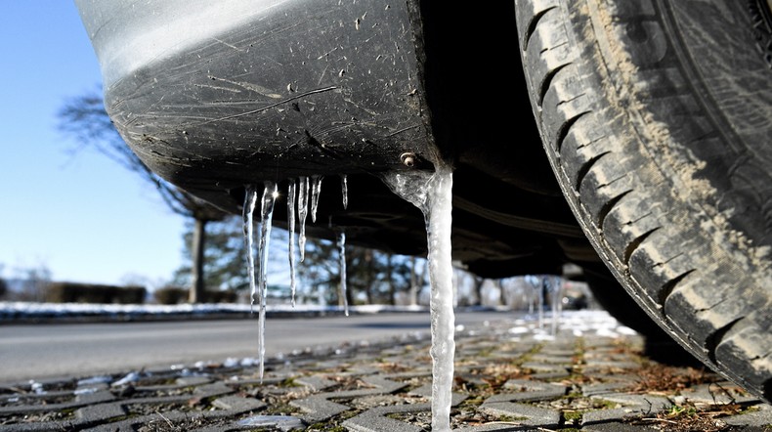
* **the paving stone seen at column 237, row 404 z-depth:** 1200 mm.
